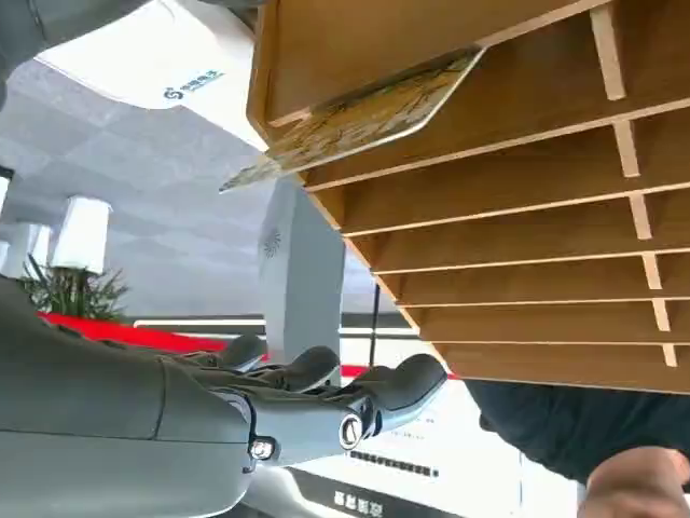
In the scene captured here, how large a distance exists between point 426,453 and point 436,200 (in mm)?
5290

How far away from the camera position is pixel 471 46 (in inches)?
4.50

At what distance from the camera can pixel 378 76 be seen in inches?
5.08

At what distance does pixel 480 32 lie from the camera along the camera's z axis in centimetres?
11.2

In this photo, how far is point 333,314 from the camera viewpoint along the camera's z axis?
1404 mm

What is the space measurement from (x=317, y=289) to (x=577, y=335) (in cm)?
120.0

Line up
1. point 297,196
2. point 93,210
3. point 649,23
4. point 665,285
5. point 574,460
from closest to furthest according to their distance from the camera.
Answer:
1. point 649,23
2. point 665,285
3. point 574,460
4. point 297,196
5. point 93,210

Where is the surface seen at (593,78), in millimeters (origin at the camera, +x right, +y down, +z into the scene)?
(61, -45, 122)

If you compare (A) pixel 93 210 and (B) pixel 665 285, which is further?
(A) pixel 93 210

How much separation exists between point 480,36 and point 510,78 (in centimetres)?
2.8

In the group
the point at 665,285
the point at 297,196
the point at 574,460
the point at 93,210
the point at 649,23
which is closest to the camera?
the point at 649,23

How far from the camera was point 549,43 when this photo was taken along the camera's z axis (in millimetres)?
132

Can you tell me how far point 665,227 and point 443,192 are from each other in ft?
0.21

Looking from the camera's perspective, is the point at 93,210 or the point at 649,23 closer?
the point at 649,23

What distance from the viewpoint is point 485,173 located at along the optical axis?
0.521 ft

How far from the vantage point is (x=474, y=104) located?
5.52 inches

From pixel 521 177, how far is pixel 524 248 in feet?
0.09

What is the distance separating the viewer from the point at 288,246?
4.404 ft

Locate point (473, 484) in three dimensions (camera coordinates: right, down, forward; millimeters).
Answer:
(1255, 2221, 4695)

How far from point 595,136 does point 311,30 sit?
0.09 meters

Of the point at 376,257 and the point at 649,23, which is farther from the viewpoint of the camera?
the point at 376,257

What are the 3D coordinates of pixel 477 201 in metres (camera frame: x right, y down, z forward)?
(0.042, -0.019, 0.157)

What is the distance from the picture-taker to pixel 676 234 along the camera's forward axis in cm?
14.3
